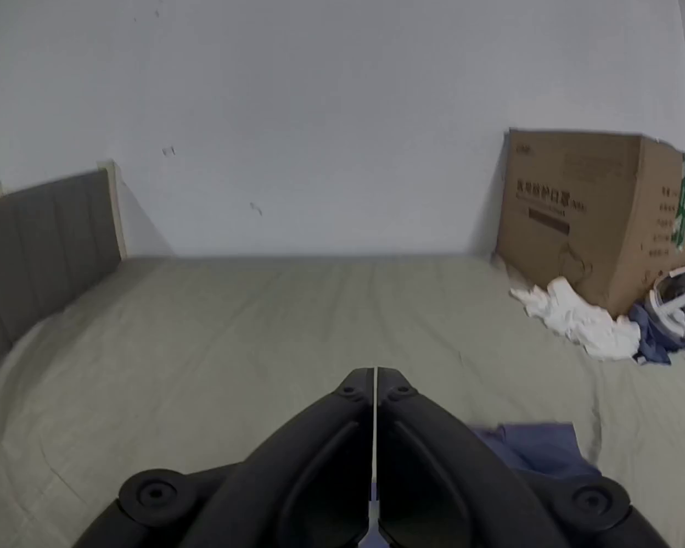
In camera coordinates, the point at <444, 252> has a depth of 1145 millimetres.
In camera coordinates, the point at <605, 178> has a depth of 546 millimetres.
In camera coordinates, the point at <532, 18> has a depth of 772 millimetres.
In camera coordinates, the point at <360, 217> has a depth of 1097 millimetres.
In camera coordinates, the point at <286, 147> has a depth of 991 millimetres.
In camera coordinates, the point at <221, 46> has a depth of 833 millimetres.
